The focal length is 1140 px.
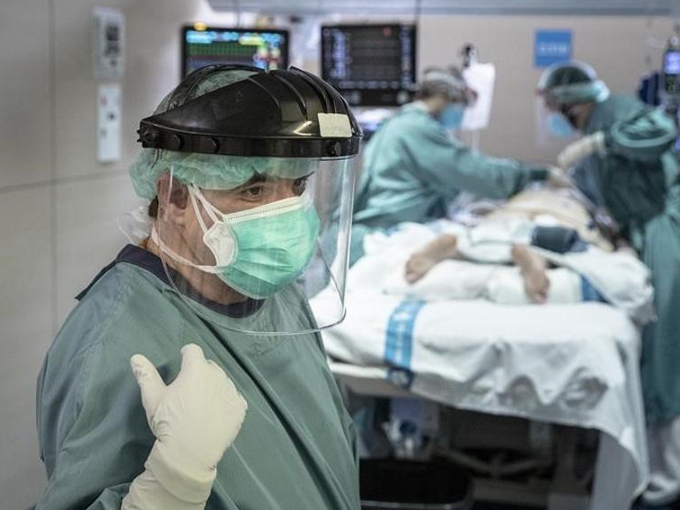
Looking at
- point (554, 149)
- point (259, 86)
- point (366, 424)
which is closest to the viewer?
point (259, 86)

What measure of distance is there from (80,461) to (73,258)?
2.90 metres

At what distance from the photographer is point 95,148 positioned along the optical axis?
14.5ft

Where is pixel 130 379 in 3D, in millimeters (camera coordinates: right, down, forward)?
(-281, 167, 1521)

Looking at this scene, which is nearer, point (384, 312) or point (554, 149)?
point (384, 312)

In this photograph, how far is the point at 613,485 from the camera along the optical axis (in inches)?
138

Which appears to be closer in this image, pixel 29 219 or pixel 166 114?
pixel 166 114

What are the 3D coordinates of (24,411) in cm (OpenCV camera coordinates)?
(-112, 56, 402)

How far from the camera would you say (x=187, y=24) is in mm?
5190

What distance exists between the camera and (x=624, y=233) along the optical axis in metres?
4.80

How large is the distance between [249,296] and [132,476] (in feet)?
1.05

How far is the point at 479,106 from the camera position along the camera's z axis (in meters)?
4.93

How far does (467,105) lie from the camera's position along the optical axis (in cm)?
479

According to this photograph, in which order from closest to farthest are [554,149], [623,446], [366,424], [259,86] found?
[259,86] → [623,446] → [366,424] → [554,149]

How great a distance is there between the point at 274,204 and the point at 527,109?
4.89 m

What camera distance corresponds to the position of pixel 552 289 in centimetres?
381

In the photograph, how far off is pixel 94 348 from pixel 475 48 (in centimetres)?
484

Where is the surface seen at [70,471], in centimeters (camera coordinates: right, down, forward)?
(-35, 28, 147)

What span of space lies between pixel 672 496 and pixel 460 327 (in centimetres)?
142

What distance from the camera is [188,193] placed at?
5.28 ft

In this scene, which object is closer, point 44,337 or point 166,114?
point 166,114

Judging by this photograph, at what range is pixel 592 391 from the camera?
3.36 m

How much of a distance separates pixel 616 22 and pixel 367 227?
2318 mm
